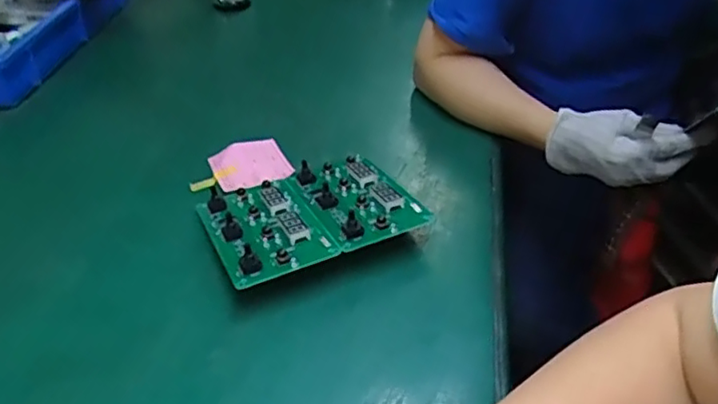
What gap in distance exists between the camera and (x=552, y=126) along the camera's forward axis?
701mm

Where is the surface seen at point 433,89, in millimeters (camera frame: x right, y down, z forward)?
(100, -151, 829)

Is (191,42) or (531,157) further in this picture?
(191,42)

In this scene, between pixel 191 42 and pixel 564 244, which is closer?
pixel 564 244

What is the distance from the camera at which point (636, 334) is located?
402mm

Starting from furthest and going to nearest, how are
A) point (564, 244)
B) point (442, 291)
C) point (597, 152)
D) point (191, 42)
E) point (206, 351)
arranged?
point (191, 42) → point (564, 244) → point (597, 152) → point (442, 291) → point (206, 351)

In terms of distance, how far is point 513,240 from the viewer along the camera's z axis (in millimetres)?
976

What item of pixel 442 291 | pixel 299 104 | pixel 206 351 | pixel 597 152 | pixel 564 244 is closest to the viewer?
pixel 206 351

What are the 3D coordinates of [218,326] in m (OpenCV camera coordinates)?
(-0.121, 0.108, 0.538)

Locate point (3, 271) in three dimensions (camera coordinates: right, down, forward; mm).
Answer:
(-339, 67, 593)

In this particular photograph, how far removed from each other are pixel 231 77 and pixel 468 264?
0.50 meters

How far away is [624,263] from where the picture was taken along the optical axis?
1.00 m

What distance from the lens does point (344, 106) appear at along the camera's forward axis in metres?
0.81

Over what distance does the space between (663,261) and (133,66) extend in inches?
39.80

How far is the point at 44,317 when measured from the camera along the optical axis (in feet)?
1.82

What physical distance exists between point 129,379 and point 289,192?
0.819ft

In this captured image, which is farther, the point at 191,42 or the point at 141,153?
the point at 191,42

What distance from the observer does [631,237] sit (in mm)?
968

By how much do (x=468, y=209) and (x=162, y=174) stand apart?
0.35 metres

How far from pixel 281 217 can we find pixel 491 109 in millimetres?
306

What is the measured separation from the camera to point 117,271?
0.61 metres

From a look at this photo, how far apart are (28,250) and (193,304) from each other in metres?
0.19

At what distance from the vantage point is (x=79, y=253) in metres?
0.62
